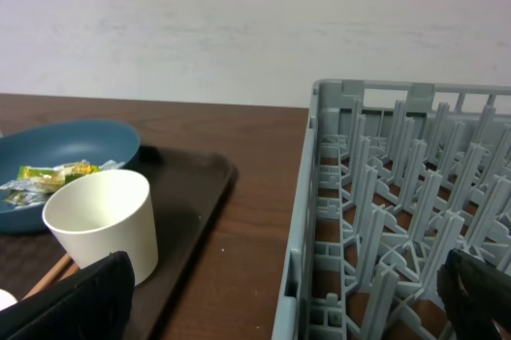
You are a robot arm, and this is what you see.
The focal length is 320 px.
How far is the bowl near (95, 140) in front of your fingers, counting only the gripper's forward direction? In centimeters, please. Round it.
34

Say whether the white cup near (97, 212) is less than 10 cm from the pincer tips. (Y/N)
N

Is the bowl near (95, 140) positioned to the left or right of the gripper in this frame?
left

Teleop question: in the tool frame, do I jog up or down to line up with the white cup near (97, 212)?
down

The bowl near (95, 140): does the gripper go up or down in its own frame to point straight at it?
down

